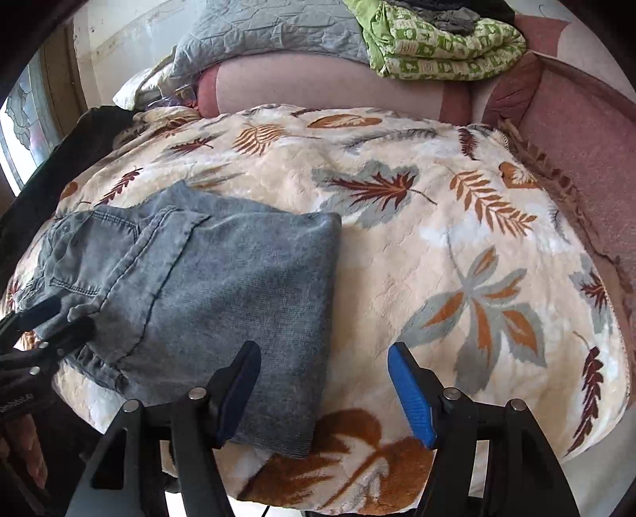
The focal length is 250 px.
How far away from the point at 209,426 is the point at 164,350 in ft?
0.357

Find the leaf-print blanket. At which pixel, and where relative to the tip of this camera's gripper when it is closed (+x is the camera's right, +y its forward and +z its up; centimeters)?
(456, 259), offset (12.5, 7.5, 5.7)

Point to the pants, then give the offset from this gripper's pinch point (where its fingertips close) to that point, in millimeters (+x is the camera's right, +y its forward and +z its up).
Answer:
[222, 278], offset (-72, 35, 38)

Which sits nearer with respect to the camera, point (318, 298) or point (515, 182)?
point (318, 298)

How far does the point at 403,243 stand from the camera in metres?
0.215

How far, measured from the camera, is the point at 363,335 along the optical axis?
0.163 metres

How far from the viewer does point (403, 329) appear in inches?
6.46

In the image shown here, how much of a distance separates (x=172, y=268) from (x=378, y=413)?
0.185 meters

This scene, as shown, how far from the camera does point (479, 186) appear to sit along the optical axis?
0.292 meters

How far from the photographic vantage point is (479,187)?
0.291 m

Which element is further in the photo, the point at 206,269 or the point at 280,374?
the point at 206,269

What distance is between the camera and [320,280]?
165 millimetres

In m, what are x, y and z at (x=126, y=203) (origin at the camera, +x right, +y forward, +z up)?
(-0.311, 0.281, 0.123)

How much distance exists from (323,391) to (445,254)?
0.161 meters

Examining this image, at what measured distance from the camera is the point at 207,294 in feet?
0.518

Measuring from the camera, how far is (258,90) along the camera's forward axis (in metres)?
0.499

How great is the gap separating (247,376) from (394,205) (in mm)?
229

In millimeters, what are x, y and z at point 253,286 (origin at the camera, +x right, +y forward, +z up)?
(-47, 162, -4)
